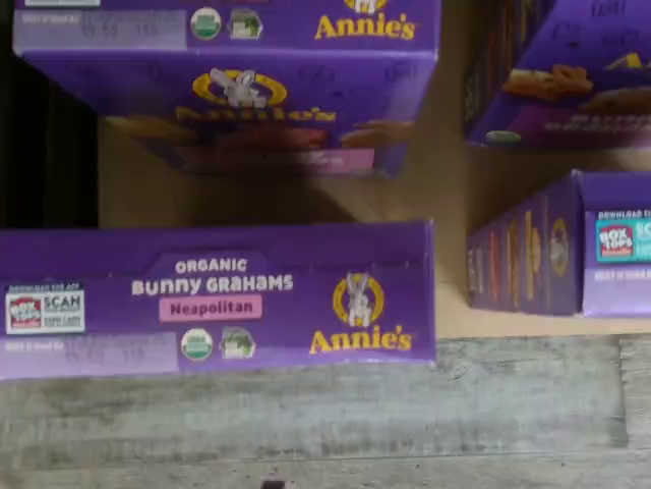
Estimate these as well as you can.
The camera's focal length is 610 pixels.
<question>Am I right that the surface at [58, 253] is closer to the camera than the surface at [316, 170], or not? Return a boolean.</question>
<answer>true</answer>
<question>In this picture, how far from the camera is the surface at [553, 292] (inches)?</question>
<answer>roughly 8.3 in</answer>
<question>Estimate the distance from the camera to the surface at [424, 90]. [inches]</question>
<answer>roughly 8.8 in</answer>
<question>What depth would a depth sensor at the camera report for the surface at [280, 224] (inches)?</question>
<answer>roughly 15.4 in</answer>
